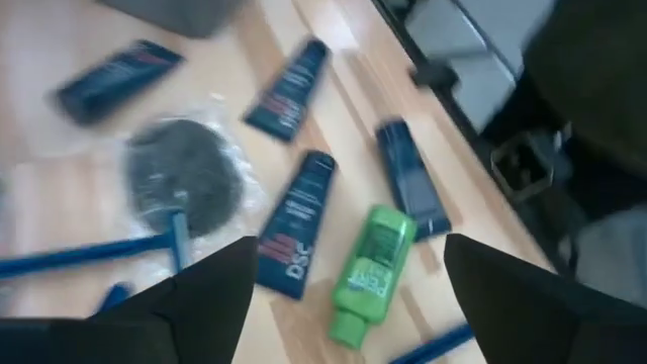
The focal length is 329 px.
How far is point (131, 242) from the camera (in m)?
0.20
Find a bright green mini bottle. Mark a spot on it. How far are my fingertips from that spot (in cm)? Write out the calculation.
Where the fingertips would meet: at (355, 242), depth ≈ 11.0 cm
Bright green mini bottle: at (369, 273), depth ≈ 21.7 cm
Forward = object depth − fingertip depth = 21.7 − 11.0 = 10.7 cm
Right of the fingertips ≈ 1.9 cm
Down from the fingertips ≈ 3.9 cm
Distance = √(forward² + right² + down²) = √(10.7² + 1.9² + 3.9²) = 11.5 cm
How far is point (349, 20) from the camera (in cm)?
39.1
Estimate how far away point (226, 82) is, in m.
0.30
